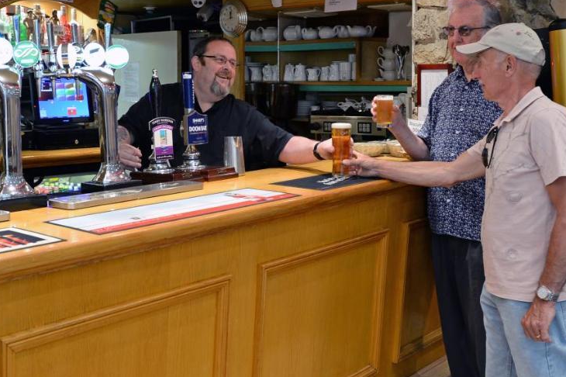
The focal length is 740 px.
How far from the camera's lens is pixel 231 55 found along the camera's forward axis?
3.34m

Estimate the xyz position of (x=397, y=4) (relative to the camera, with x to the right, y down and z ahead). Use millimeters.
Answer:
(841, -1363, 5511)

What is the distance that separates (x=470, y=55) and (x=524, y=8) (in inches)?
93.7

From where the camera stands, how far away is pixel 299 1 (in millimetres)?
5742

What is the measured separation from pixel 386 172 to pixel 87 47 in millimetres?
1260

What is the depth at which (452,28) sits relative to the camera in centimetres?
297

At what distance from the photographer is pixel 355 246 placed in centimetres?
294

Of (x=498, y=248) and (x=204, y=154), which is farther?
(x=204, y=154)

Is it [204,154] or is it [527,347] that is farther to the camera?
[204,154]

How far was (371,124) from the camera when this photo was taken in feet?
19.4

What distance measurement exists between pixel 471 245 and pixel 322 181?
643 millimetres

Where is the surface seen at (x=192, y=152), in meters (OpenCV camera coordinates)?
(-0.36, -0.14, 2.89)

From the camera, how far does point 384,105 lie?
9.72 ft

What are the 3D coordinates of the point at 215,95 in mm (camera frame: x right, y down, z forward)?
(-316, -435, 3415)

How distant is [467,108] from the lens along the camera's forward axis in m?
3.01

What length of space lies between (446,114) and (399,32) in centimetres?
295

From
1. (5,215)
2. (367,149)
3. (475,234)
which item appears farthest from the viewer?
(367,149)

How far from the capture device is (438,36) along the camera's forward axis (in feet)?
15.2

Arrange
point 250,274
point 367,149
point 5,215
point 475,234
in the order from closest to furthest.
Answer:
point 5,215 → point 250,274 → point 475,234 → point 367,149

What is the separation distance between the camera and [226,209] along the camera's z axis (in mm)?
2312

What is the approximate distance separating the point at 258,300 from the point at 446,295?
42.3 inches

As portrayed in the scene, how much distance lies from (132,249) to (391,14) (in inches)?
177
